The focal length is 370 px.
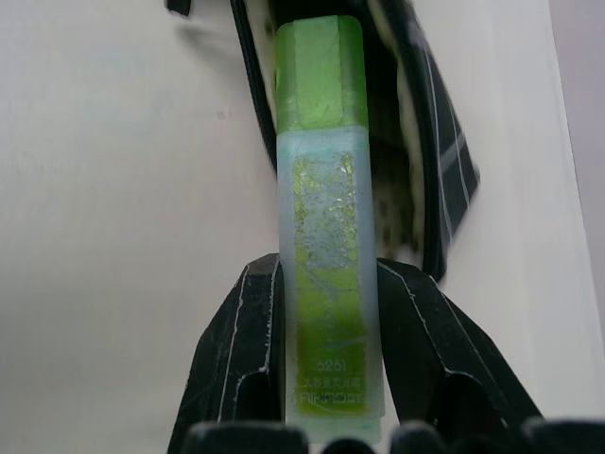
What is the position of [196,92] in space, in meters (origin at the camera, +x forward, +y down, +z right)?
(0.168, -0.061, -0.046)

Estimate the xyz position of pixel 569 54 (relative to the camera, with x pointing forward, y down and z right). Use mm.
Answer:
(273, -128, 201)

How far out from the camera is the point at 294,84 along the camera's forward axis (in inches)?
3.85

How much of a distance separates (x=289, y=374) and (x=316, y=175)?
1.89 inches

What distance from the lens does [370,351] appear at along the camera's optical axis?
8.7cm

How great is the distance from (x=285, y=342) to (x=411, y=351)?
0.098 ft

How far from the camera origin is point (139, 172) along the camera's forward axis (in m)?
0.155

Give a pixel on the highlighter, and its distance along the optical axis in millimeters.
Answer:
(324,207), 92 millimeters

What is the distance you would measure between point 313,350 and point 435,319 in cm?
3.1

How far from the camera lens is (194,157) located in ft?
0.538

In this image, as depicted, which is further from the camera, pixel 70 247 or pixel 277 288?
pixel 70 247

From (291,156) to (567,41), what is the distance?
29.6 cm

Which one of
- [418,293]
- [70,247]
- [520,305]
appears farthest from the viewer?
[520,305]

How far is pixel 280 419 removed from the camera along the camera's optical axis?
67 mm

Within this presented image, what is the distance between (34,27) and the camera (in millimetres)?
148

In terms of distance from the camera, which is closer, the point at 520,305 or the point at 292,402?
the point at 292,402

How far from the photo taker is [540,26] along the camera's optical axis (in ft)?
0.869

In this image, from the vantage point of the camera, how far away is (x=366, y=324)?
8.7cm
